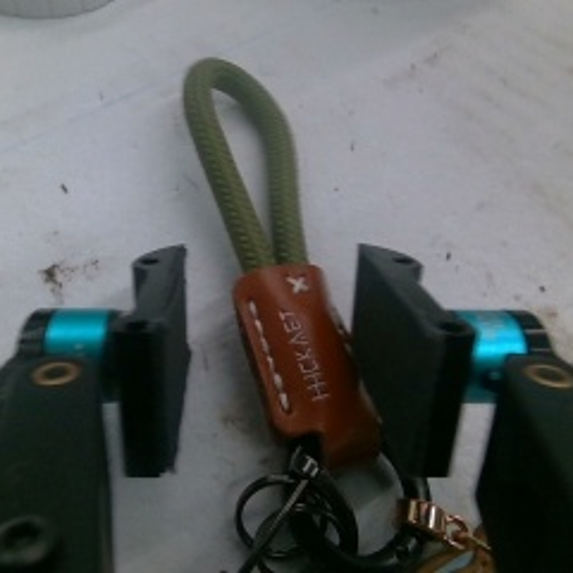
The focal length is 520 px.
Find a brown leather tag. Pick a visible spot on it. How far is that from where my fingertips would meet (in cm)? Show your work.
Where the fingertips would meet: at (271, 320), depth ~ 11.4 cm
Brown leather tag: at (316, 402), depth ~ 8.8 cm
Forward = object depth - fingertip depth = 8.8 - 11.4 = -2.6 cm
Right of the fingertips ~ 0.5 cm
Down from the fingertips ~ 1.2 cm
Distance = sqrt(forward**2 + right**2 + down**2) = sqrt((-2.6)**2 + 0.5**2 + 1.2**2) = 2.9 cm
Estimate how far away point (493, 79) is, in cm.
16.4
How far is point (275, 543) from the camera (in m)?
0.092
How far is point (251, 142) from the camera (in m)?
0.143
